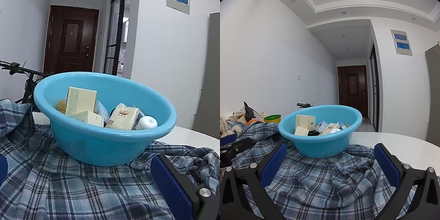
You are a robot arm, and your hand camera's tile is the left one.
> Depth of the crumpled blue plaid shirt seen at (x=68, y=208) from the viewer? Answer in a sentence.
The camera is 21 centimeters from the crumpled blue plaid shirt seen at (x=68, y=208).
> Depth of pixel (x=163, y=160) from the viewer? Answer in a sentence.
The camera is 10 centimeters from pixel (x=163, y=160).
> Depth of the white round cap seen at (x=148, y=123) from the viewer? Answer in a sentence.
The camera is 33 centimeters from the white round cap seen at (x=148, y=123).
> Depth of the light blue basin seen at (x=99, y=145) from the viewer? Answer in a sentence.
The camera is 28 centimeters from the light blue basin seen at (x=99, y=145).
